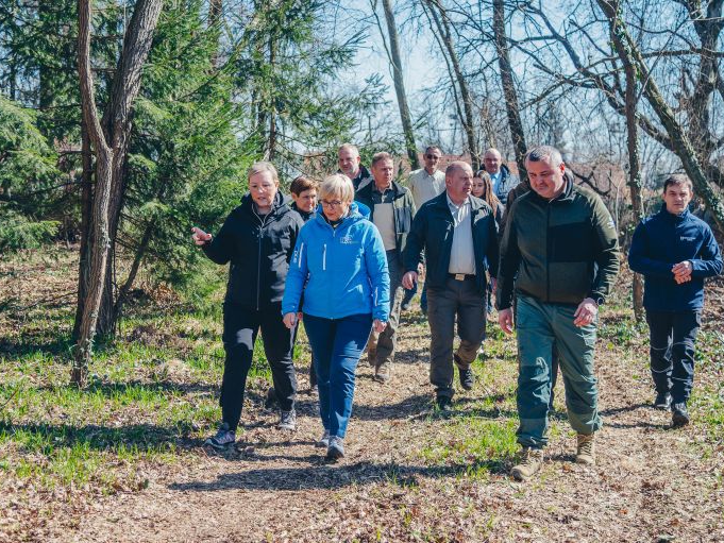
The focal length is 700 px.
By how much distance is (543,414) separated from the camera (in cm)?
533

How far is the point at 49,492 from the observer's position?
485cm

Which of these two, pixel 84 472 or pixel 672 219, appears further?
pixel 672 219

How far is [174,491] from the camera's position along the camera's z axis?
508 centimetres

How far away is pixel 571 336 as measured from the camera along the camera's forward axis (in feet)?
17.1

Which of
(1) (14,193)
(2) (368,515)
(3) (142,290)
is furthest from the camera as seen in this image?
(3) (142,290)

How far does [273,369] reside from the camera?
634cm

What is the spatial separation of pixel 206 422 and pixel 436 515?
270cm

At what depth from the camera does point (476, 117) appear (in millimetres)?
14653

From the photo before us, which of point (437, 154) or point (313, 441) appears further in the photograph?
point (437, 154)

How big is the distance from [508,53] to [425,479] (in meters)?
8.44

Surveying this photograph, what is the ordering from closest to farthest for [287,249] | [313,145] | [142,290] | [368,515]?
[368,515] < [287,249] < [142,290] < [313,145]

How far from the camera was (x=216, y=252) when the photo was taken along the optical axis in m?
5.99

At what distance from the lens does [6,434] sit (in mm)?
5721

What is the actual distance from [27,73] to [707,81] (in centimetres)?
1062

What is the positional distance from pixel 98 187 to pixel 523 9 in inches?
281

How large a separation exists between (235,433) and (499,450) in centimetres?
224

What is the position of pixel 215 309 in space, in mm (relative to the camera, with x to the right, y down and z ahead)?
(-2180, 569, 10457)

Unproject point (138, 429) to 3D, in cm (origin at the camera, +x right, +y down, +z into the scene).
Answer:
(-194, 137, 612)

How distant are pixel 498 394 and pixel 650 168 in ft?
36.9

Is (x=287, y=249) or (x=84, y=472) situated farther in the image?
(x=287, y=249)

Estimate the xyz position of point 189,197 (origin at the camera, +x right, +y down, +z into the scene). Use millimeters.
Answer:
(-2136, -924, 8737)

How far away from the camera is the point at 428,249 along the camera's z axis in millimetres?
6858
